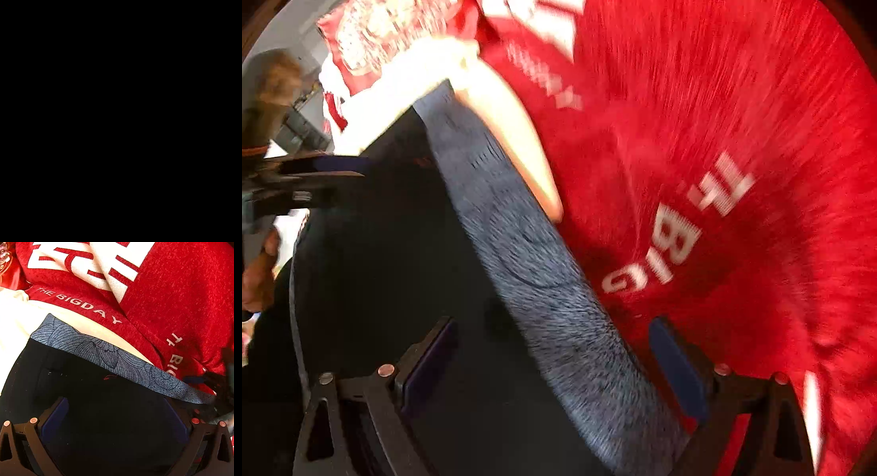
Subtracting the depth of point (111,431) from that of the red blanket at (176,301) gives 79 millimeters.
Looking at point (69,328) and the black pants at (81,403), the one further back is point (69,328).
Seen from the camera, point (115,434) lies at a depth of 123 millimeters.
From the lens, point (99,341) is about 167 millimeters away.
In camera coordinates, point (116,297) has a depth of 225 millimeters.
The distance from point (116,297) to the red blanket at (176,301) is 137 millimeters.
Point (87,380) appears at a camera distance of 142 millimeters.
